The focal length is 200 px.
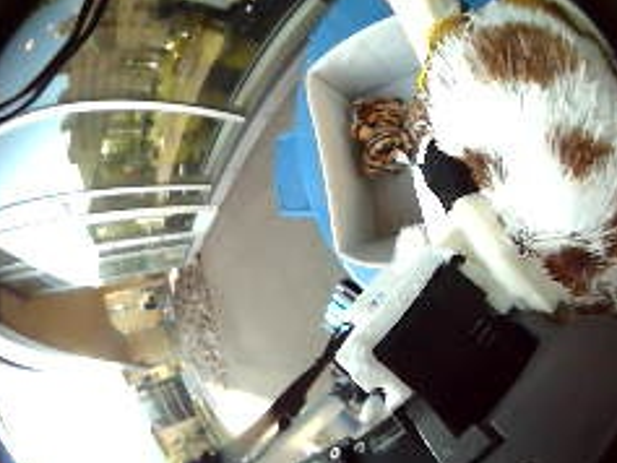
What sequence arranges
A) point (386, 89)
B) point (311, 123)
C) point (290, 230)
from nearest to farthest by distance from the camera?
point (386, 89) → point (311, 123) → point (290, 230)

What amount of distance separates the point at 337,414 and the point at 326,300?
136.4cm

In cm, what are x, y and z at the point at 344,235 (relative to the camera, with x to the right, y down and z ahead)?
(5.9, 0.6, 31.6)

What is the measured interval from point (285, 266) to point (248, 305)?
3.686ft

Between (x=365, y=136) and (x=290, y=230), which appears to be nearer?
(x=365, y=136)

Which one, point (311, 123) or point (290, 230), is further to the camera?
point (290, 230)

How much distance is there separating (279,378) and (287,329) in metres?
1.014

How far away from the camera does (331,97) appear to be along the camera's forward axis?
0.336 meters

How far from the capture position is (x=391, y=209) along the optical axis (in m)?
0.377

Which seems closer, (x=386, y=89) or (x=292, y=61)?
(x=386, y=89)

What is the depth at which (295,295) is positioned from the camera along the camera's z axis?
185.3 centimetres

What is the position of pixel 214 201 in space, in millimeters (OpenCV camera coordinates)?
(-1303, -428, 2595)

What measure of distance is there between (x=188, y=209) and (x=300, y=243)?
1.860 m

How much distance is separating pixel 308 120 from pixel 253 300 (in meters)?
2.384

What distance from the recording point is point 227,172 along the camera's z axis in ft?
7.229

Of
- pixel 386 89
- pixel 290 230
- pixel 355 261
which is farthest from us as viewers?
pixel 290 230

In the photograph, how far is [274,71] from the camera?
135.6cm

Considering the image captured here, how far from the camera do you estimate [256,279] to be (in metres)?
2.316

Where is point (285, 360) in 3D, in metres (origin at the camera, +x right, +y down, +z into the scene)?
(-0.286, 1.581, 2.139)

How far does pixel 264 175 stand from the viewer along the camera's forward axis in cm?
197.8

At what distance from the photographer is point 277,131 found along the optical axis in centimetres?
174.4

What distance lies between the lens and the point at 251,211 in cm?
222.9

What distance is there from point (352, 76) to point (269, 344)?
274.6 centimetres
